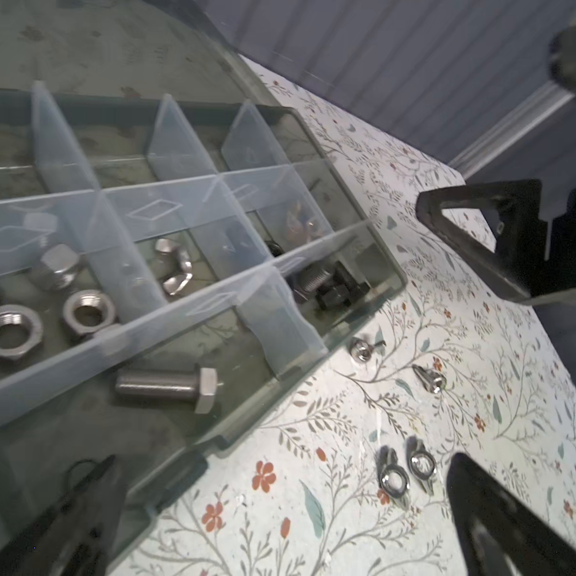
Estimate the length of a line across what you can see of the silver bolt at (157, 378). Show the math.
Actual size ≈ 5.0 cm
Opposite edges: (120, 370), (216, 393)
Size in pixels = √((216 - 120)² + (393 - 370)²) = 99 px
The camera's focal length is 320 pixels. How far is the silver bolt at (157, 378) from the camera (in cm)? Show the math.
Depth = focal length × actual size / size in pixels = 320 × 5.0 / 99 = 16.2 cm
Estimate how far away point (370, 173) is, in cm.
46.9
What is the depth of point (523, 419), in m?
0.411
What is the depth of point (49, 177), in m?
0.187
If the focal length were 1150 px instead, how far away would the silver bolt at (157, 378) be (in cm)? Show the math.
Depth = focal length × actual size / size in pixels = 1150 × 5.0 / 99 = 58.1 cm
